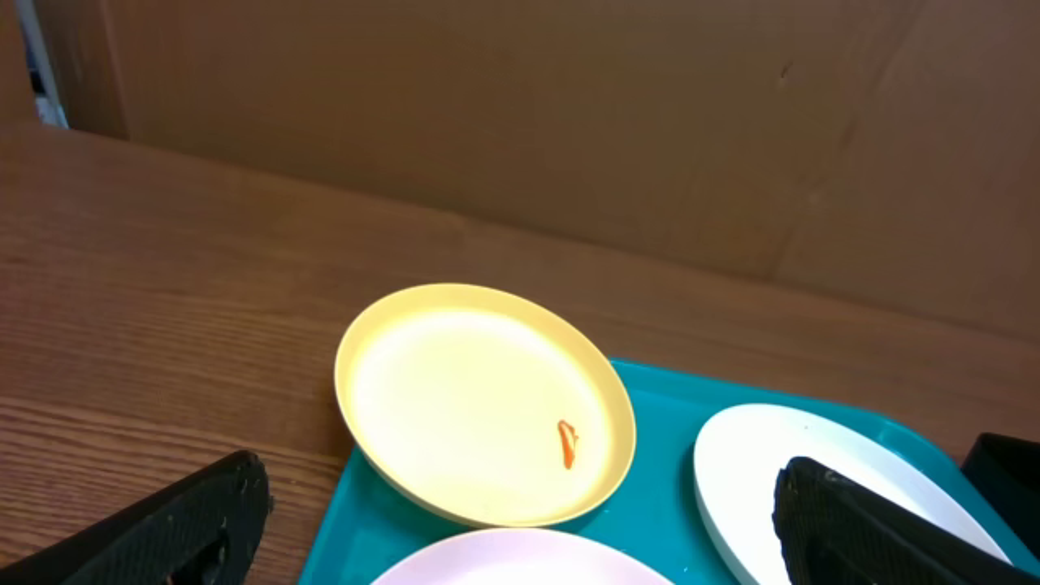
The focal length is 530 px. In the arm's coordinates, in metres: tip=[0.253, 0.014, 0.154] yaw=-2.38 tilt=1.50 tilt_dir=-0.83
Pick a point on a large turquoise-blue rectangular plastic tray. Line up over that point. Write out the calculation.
Large turquoise-blue rectangular plastic tray: at (377, 527)
Where the gripper would land: below the image
Gap right in the image ≈ -0.033 m
Gap up in the image ≈ 0.100 m
Image right, in the arm's axes = (cos(yaw), sin(yaw)) = (cos(-2.38), sin(-2.38)) = (-0.724, -0.690)
Image up, in the arm's axes = (-sin(yaw), cos(yaw)) = (0.690, -0.724)
Move = gap right × image right + gap up × image up = -0.033 × (-0.724, -0.690) + 0.100 × (0.690, -0.724) = (0.093, -0.050) m
New position = tip + move = (0.253, 0.014) + (0.093, -0.050) = (0.346, -0.036) m
Length of the move = √(0.093² + (-0.050)²) = 0.106 m
Lined up already (within 0.02 m)? 0.106 ≥ 0.02, so no
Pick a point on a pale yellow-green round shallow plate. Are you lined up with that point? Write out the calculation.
Pale yellow-green round shallow plate: at (485, 405)
Where the gripper would land: below the image
Gap right in the image ≈ 0.012 m
Gap up in the image ≈ 0.188 m
Image right, in the arm's axes = (cos(yaw), sin(yaw)) = (cos(-2.38), sin(-2.38)) = (-0.724, -0.690)
Image up, in the arm's axes = (-sin(yaw), cos(yaw)) = (0.690, -0.724)
Move = gap right × image right + gap up × image up = 0.012 × (-0.724, -0.690) + 0.188 × (0.690, -0.724) = (0.121, -0.144) m
New position = tip + move = (0.253, 0.014) + (0.121, -0.144) = (0.374, -0.130) m
Length of the move = √(0.121² + (-0.144)²) = 0.188 m
Lined up (within 0.02 m)? 0.188 ≥ 0.02, so no
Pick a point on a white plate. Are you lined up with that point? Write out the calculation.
White plate: at (753, 436)
Where the gripper would land: below the image
Gap right in the image ≈ 0.198 m
Gap up in the image ≈ 0.198 m
Image right, in the arm's axes = (cos(yaw), sin(yaw)) = (cos(-2.38), sin(-2.38)) = (-0.724, -0.690)
Image up, in the arm's axes = (-sin(yaw), cos(yaw)) = (0.690, -0.724)
Move = gap right × image right + gap up × image up = 0.198 × (-0.724, -0.690) + 0.198 × (0.690, -0.724) = (-0.007, -0.280) m
New position = tip + move = (0.253, 0.014) + (-0.007, -0.280) = (0.246, -0.266) m
Length of the move = √((-0.007)² + (-0.280)²) = 0.280 m
Lined up (within 0.02 m)? 0.280 ≥ 0.02, so no
